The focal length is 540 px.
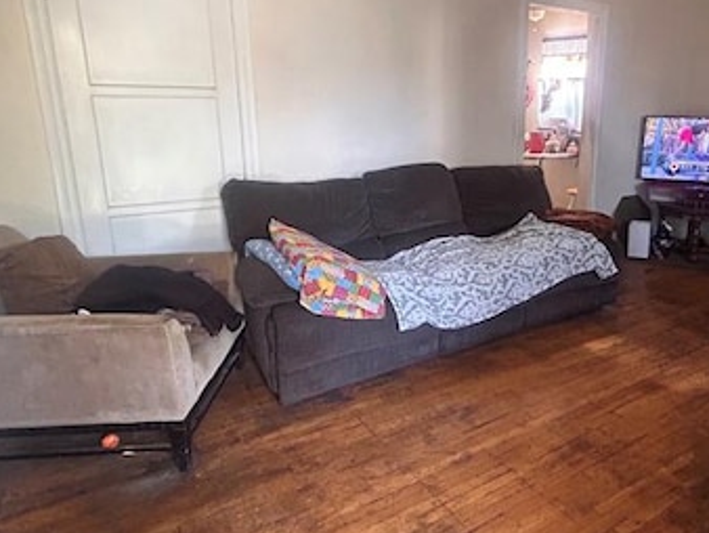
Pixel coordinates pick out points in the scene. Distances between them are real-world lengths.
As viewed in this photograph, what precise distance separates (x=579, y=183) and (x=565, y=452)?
313cm

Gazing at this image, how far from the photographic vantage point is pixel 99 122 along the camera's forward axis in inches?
114

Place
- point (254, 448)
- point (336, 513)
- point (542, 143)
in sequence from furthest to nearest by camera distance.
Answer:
point (542, 143) → point (254, 448) → point (336, 513)

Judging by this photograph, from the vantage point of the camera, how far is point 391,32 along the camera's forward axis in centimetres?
334

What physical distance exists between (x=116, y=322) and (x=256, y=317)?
23.5 inches

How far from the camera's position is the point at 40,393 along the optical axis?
210 centimetres

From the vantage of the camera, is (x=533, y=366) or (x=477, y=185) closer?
(x=533, y=366)

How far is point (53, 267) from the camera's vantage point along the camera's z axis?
2.54 metres

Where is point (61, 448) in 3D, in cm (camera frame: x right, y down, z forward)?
(-104, 67, 239)

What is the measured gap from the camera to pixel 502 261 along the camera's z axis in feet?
9.38

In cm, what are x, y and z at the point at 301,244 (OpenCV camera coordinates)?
(-21, -11, 264)

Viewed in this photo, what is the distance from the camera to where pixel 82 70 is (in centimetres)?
281

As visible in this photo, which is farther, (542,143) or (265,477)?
(542,143)

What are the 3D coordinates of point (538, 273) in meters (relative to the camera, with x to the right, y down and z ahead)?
(1.05, 0.04, 2.86)

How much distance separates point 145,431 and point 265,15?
2149 mm

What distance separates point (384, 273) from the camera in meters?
2.68

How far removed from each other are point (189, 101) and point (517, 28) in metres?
2.30

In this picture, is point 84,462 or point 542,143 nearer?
point 84,462

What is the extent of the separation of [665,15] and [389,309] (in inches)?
154

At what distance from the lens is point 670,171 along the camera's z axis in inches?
165

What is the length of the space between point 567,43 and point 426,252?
395 cm

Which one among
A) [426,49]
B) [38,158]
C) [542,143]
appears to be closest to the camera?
[38,158]

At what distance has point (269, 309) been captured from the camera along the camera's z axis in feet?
8.02
